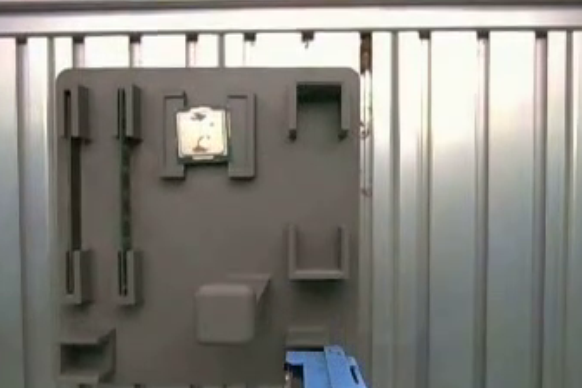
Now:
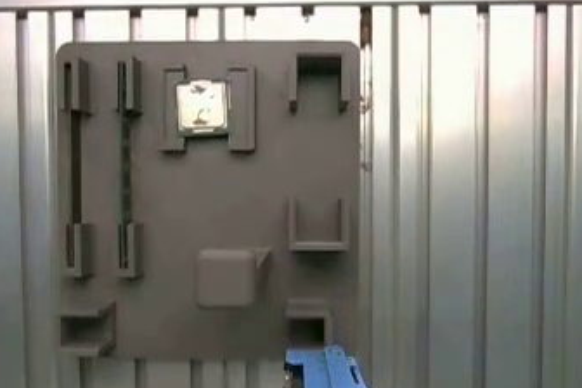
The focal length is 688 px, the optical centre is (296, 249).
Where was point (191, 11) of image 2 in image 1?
[191, 37]
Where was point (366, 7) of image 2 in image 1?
[366, 33]
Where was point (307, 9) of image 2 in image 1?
[307, 35]
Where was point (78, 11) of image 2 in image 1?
[78, 36]
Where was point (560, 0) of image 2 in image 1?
[560, 27]
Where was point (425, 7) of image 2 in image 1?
[425, 33]
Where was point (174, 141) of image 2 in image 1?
[173, 167]
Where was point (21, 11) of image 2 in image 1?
[21, 36]
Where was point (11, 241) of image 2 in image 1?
[10, 267]
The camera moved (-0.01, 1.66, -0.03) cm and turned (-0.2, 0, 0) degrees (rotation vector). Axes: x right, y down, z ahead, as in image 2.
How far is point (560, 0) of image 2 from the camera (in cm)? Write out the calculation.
Match in image 1: (560, 27)
Lens distortion: small
Without the rotation = (560, 27) rotated by (0.2, 0, 0) degrees = (560, 24)
Parallax in y = 24 - 0 = 24 px
Pixels from centre = 24 - 249 = -225 px
Depth = (focal length * move down - pixels from centre * move ahead) / parallax = (688 * 1.66 - (-225) * (-0.03)) / 24 = (1142.08 - 6.75) / 24 = 1135.33 / 24 = 47.3 cm
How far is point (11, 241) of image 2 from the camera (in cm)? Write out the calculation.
Match in image 1: (10, 267)
Lens distortion: small
Without the rotation = (10, 267) rotated by (0.2, 0, 0) degrees = (10, 265)
Parallax in y = 265 - 241 = 24 px
Pixels from centre = 265 - 249 = 16 px
Depth = (focal length * move down - pixels from centre * move ahead) / parallax = (688 * 1.66 - 16 * (-0.03)) / 24 = (1142.08 - (-0.48)) / 24 = 1142.56 / 24 = 47.6 cm
